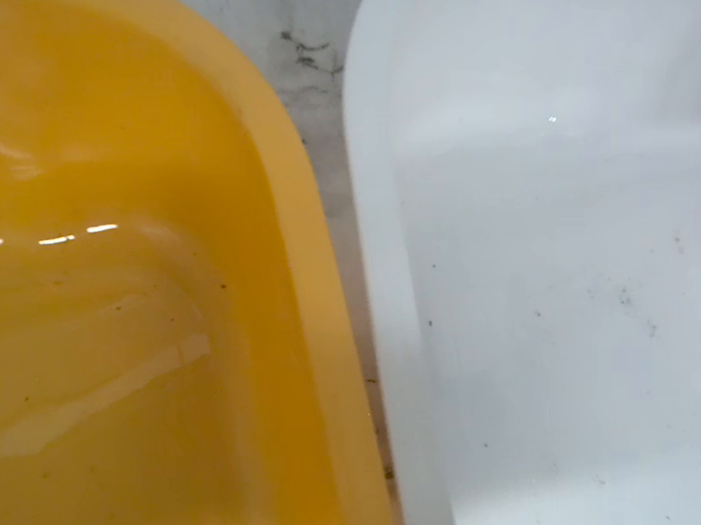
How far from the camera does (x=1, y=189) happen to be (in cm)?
14.3

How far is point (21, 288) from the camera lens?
0.492 feet

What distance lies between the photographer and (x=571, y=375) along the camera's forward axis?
16.3 cm

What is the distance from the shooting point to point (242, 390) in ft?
0.49

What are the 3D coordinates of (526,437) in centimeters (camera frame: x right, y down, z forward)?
(4.9, 4.6, 15.7)

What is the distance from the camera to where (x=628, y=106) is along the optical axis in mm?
184

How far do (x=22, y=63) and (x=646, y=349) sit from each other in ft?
0.56

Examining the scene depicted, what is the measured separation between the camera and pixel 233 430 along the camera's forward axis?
14.7cm

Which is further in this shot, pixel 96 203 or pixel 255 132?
pixel 96 203

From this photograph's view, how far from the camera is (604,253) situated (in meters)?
0.17

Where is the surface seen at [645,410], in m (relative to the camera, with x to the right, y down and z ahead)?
(0.085, 0.041, 0.164)

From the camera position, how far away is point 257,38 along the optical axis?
0.585 ft

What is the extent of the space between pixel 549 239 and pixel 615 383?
0.143 ft

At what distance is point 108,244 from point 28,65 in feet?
0.17

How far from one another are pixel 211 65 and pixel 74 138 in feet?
0.16

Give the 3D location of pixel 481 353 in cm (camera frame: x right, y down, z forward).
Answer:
(3.7, 2.5, 16.1)

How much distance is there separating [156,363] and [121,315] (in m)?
0.01

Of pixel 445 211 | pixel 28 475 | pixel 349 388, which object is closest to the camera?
pixel 349 388

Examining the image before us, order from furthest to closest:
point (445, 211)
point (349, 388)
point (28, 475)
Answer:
point (445, 211) → point (28, 475) → point (349, 388)

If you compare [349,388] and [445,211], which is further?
[445,211]

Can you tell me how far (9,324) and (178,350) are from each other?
4.2 cm

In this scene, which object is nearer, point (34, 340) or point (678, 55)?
point (34, 340)

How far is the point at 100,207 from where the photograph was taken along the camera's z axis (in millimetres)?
153
